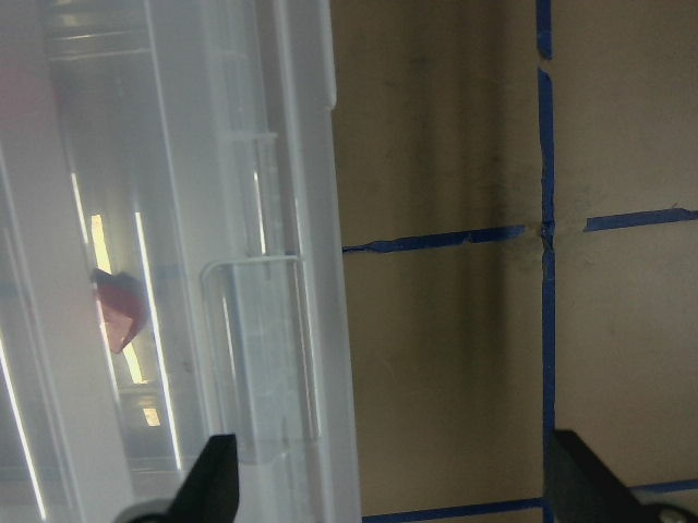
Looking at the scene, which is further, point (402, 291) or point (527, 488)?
point (527, 488)

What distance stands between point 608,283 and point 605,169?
0.088m

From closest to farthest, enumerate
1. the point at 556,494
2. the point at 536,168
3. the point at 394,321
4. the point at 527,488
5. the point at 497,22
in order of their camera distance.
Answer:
the point at 556,494 → the point at 497,22 → the point at 536,168 → the point at 394,321 → the point at 527,488

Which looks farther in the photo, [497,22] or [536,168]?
[536,168]

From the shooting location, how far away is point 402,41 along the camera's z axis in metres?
0.342

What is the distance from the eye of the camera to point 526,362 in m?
0.401

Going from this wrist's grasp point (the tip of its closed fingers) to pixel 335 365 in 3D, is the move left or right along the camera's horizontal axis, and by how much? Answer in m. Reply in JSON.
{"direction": "left", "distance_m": 0.019}

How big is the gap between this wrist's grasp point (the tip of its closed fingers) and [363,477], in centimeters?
29.0

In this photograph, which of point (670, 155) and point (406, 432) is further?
point (406, 432)

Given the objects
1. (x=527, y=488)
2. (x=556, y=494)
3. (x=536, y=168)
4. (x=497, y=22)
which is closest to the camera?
(x=556, y=494)

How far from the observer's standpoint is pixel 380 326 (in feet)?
1.281

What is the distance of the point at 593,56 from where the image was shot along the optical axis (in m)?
0.348

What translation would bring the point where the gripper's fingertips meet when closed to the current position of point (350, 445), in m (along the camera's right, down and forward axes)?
(-0.013, 0.024, 0.066)

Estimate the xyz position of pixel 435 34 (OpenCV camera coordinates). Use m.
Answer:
(0.054, -0.152, 0.342)

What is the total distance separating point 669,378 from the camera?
40.8 cm

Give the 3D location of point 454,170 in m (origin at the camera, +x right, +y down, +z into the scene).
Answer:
(0.071, -0.063, 0.364)

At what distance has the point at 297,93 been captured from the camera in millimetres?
202

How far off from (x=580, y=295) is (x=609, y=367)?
68 mm

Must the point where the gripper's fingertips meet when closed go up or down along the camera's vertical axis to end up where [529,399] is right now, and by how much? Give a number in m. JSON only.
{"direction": "down", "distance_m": 0.055}

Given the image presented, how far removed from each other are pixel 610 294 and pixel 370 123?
8.91 inches

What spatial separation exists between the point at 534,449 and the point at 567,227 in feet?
0.618

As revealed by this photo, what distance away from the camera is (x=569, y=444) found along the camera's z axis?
0.134m

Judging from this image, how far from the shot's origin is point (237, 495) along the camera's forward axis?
14.6cm

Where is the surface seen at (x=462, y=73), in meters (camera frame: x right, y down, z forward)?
(0.074, -0.128, 0.348)

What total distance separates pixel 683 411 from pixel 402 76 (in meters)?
0.354

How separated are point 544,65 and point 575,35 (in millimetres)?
28

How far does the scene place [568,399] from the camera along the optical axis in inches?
16.13
